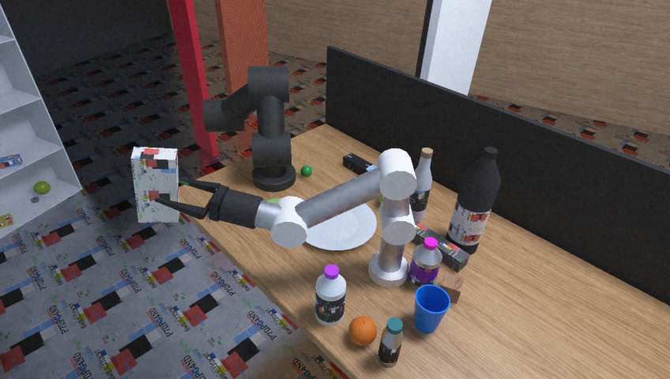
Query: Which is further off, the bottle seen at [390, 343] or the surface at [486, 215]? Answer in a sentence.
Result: My answer is the surface at [486, 215].
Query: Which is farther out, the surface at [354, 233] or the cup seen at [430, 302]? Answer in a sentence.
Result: The surface at [354, 233] is the farther one.
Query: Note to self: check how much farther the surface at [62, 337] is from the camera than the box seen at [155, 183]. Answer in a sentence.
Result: That's about 728 millimetres.
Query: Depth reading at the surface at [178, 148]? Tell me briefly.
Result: Somewhere near 2659 millimetres.
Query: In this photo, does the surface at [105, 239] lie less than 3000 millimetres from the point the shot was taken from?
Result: yes
